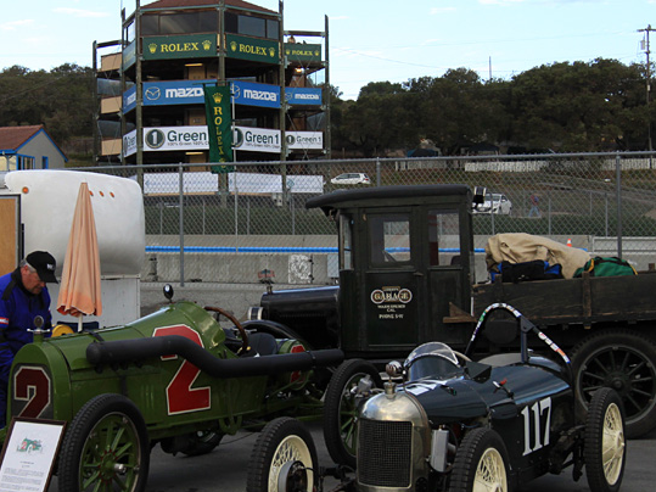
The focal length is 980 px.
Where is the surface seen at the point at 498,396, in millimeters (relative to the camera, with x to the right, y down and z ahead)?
(1014, 900, 6031)

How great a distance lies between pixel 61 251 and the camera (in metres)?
10.6

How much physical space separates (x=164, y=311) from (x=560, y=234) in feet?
22.9

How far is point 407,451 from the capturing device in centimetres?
531

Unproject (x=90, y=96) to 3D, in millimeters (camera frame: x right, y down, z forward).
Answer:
(-19149, -12064, 78068)

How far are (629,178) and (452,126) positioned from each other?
2084 inches

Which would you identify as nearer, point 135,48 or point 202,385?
point 202,385

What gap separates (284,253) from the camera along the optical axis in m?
13.9

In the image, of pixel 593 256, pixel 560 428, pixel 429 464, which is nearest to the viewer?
pixel 429 464

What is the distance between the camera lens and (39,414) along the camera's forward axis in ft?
19.9

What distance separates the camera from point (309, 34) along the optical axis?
63.8 m

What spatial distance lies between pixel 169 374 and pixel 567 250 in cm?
489

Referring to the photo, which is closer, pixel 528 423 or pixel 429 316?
pixel 528 423

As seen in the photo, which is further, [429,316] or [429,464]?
[429,316]

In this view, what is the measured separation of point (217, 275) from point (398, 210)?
5810mm

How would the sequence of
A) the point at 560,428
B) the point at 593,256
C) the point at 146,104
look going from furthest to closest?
the point at 146,104 > the point at 593,256 > the point at 560,428

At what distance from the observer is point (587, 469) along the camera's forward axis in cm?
660

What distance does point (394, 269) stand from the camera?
916cm

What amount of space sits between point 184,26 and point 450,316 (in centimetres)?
5459

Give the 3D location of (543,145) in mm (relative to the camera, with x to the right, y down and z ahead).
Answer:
(13176, -6191, 62133)

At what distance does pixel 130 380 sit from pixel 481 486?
2490mm

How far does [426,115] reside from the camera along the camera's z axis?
66.1m

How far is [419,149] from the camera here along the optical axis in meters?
65.2
